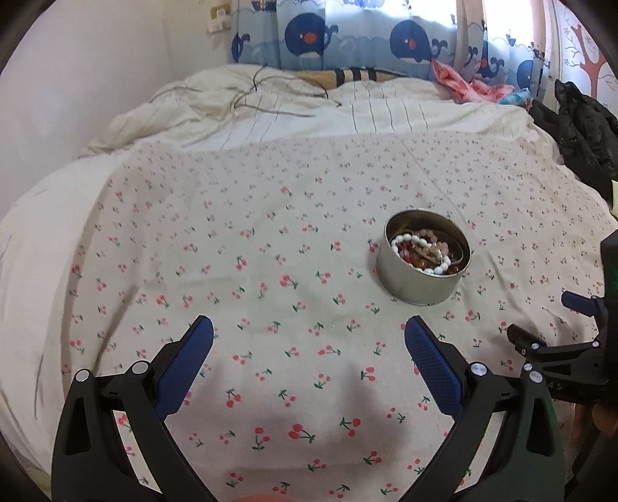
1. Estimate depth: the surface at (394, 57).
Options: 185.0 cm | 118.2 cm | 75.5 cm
75.5 cm
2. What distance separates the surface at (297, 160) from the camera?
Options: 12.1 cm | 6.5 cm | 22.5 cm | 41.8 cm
41.8 cm
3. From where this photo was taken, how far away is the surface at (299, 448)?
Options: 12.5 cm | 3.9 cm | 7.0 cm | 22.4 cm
12.5 cm
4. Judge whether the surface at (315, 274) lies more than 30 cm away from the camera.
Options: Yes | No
No
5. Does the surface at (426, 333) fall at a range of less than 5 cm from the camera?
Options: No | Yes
No
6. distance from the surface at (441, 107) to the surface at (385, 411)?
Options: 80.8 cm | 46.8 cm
80.8 cm
